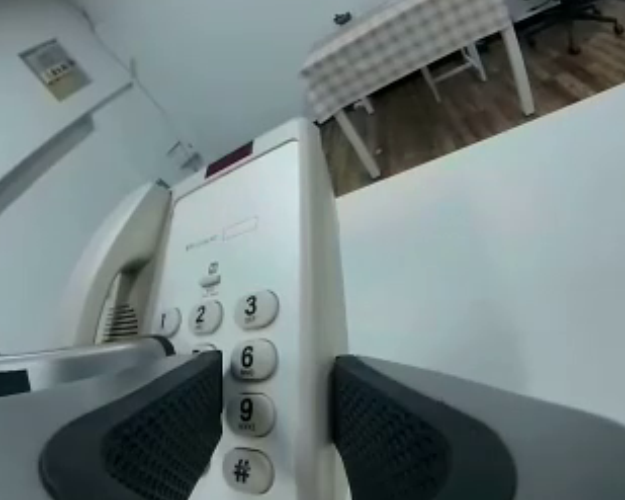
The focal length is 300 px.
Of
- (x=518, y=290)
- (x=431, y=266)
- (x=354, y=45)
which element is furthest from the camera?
(x=354, y=45)

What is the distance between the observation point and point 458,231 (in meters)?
0.272

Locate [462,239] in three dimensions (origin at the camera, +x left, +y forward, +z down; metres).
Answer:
(-0.134, 0.265, -0.007)

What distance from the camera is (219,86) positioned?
96.18 inches

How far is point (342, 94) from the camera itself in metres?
1.332

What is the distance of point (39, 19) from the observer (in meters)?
1.588

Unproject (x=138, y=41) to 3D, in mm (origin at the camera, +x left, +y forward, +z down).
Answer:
(1596, 2144, -1910)

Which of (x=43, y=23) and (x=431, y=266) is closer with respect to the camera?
(x=431, y=266)

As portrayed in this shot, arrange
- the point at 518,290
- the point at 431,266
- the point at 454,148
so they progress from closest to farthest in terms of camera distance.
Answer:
the point at 518,290, the point at 431,266, the point at 454,148

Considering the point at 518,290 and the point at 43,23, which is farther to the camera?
the point at 43,23

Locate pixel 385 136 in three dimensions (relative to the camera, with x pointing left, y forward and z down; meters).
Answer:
(-0.495, 1.921, -0.738)

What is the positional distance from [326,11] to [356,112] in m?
0.863

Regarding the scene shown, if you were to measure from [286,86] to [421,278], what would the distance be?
8.550ft

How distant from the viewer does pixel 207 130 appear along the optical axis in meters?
2.789

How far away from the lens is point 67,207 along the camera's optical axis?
72.70 inches

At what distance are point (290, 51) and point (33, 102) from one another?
6.979 feet

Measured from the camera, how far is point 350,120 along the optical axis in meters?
2.390

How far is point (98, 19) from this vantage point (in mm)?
1970

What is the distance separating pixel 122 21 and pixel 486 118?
307.2 centimetres

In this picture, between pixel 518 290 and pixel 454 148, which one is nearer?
pixel 518 290

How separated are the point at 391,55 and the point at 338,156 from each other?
0.999 metres

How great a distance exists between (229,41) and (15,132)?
1.860m

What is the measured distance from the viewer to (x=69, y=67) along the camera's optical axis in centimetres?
185.1
